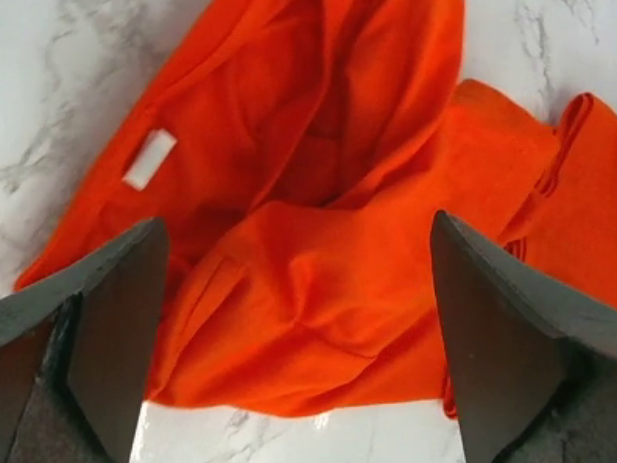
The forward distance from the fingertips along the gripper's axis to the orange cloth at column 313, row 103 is 0.115 m.
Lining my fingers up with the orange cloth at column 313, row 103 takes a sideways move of 0.007 m to the right.
